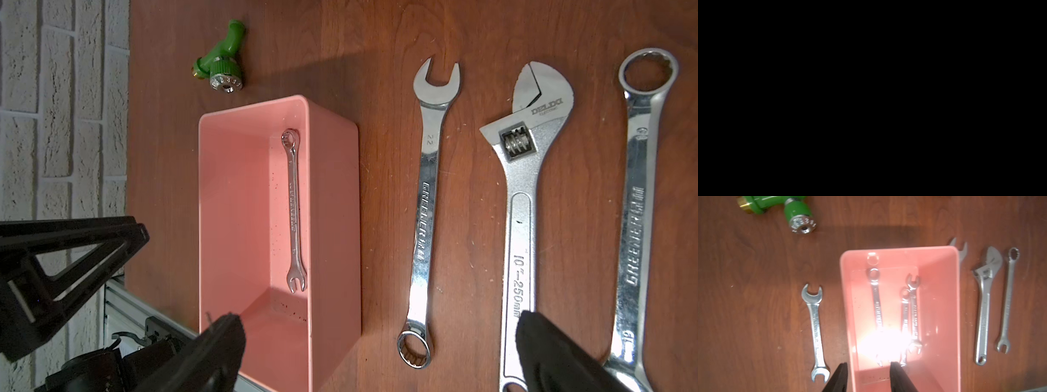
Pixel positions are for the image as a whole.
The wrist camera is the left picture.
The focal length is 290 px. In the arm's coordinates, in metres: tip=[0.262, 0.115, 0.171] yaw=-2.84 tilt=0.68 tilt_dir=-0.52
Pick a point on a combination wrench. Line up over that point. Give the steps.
Combination wrench: at (427, 205)
Spot straight below the gripper: (482, 239)
Error right in the picture ≈ -0.047 m
Error up in the picture ≈ 0.024 m
Picture right, in the arm's axes = (cos(yaw), sin(yaw)) = (cos(-2.84), sin(-2.84)) = (-0.955, -0.297)
Picture up, in the arm's axes = (-sin(yaw), cos(yaw)) = (0.297, -0.955)
Move = error right × picture right + error up × picture up = -0.047 × (-0.955, -0.297) + 0.024 × (0.297, -0.955) = (0.052, -0.009) m
Target = tip + move = (0.262, 0.115) + (0.052, -0.009) = (0.314, 0.106) m
Length of the move = √(0.052² + (-0.009)²) = 0.053 m
Lined up before moving (within 0.02 m)? 0.053 ≥ 0.02, so no
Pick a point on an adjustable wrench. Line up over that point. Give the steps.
Adjustable wrench: at (521, 191)
Spot straight below the gripper: (482, 239)
Error right in the picture ≈ 0.030 m
Error up in the picture ≈ 0.038 m
Picture right, in the arm's axes = (cos(yaw), sin(yaw)) = (cos(-2.84), sin(-2.84)) = (-0.955, -0.297)
Picture up, in the arm's axes = (-sin(yaw), cos(yaw)) = (0.297, -0.955)
Move = error right × picture right + error up × picture up = 0.030 × (-0.955, -0.297) + 0.038 × (0.297, -0.955) = (-0.017, -0.045) m
Target = tip + move = (0.262, 0.115) + (-0.017, -0.045) = (0.245, 0.070) m
Length of the move = √((-0.017)² + (-0.045)²) = 0.048 m
Lined up before moving (within 0.02 m)? 0.048 ≥ 0.02, so no
